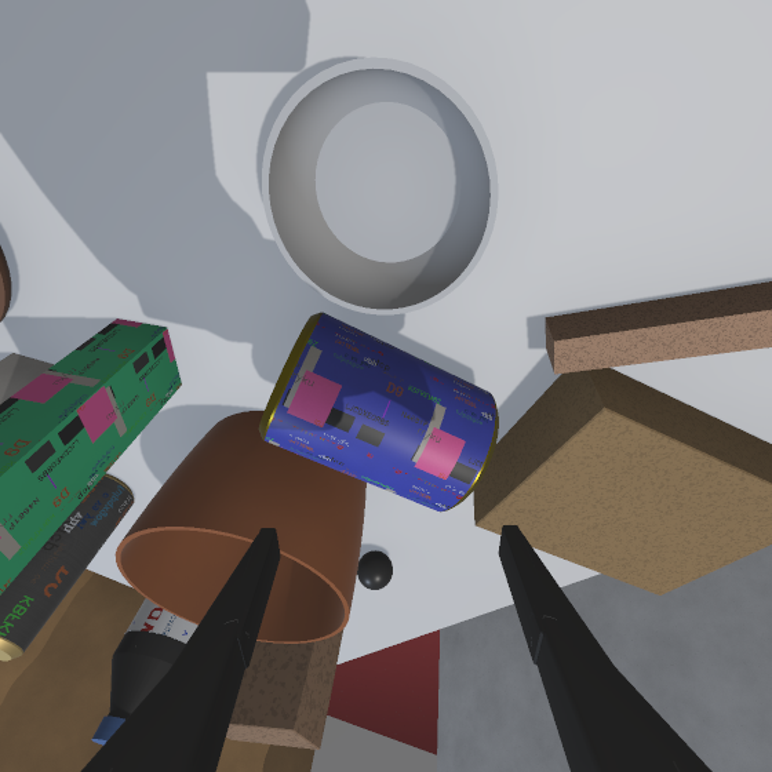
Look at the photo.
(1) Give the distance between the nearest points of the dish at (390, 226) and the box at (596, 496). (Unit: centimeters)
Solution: 8.9
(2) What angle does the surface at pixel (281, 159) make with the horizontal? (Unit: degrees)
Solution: 80
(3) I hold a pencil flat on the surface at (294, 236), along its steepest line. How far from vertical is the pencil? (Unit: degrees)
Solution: 11
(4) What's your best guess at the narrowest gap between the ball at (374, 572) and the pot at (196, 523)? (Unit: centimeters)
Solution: 4.4
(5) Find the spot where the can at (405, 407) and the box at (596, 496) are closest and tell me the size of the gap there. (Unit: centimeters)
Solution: 3.3
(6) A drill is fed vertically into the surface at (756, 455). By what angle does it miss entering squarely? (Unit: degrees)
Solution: 90
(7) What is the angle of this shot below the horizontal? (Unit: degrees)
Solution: 51
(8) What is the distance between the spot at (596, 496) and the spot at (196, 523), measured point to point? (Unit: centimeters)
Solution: 21.7
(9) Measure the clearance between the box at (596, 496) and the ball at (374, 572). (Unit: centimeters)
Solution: 13.5
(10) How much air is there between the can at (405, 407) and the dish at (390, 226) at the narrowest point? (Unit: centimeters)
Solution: 1.2
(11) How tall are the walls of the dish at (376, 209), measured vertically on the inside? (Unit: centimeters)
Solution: 3.1
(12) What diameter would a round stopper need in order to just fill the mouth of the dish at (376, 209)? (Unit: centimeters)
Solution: 8.8
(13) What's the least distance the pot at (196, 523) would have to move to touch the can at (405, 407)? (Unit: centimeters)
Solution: 2.5
